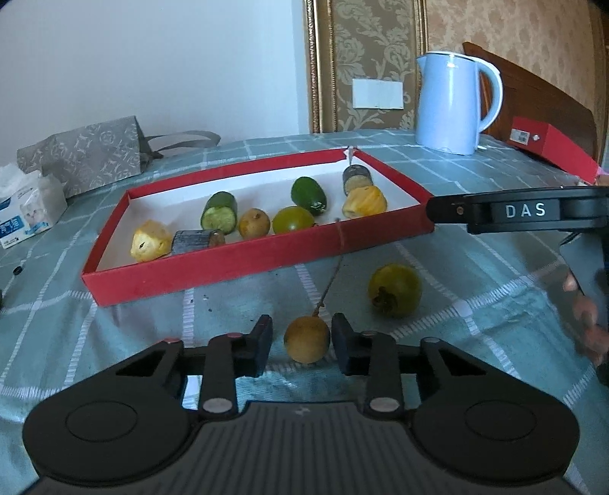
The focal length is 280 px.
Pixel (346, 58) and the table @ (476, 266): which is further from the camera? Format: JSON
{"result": "pixel (346, 58)"}

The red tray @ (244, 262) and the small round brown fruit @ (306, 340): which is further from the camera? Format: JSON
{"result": "red tray"}

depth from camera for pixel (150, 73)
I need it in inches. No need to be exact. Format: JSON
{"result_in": 23}

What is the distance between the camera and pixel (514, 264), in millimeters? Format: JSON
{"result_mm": 211}

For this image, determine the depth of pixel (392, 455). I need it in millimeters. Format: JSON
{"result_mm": 44}

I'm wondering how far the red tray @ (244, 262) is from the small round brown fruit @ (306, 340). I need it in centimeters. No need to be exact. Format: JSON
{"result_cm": 9}

